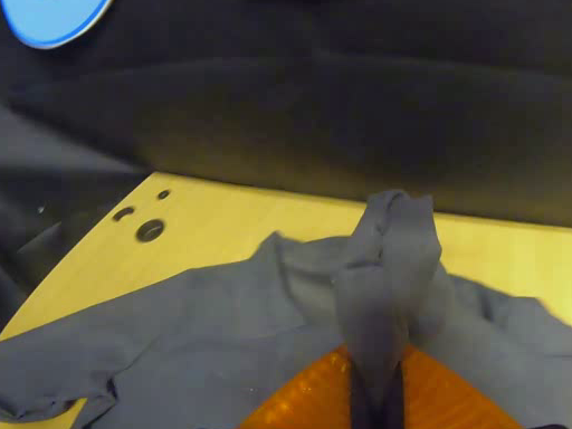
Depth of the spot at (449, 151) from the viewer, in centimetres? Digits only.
30.3
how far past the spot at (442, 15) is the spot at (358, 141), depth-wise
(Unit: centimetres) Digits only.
16.2
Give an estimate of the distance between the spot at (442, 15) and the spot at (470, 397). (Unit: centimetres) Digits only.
23.7
